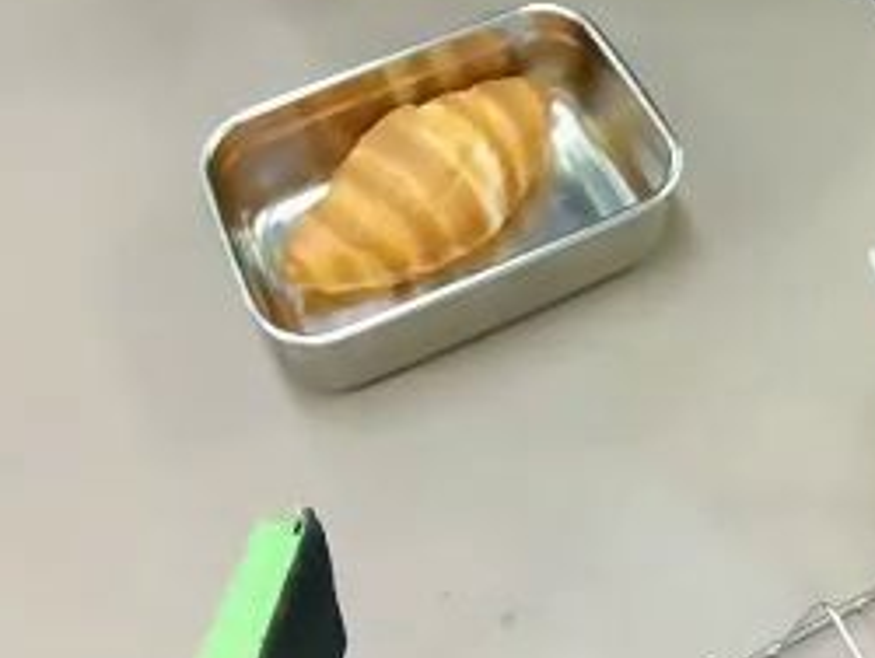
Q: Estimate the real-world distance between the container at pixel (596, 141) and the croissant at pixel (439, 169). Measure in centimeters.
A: 8.8 centimeters
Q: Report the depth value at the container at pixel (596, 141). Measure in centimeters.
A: 58.5 centimeters
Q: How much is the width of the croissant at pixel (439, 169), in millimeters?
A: 68 millimeters
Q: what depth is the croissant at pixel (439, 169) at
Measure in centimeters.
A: 52.9 centimeters
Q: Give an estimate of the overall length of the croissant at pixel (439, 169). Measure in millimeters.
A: 137 millimeters
